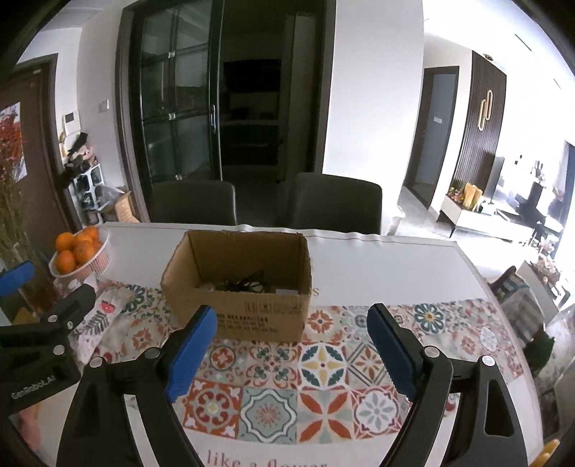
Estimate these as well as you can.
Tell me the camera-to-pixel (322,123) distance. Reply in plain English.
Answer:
Roughly 47.6in from the viewpoint.
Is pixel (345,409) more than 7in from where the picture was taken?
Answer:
Yep
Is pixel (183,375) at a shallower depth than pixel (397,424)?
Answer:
Yep
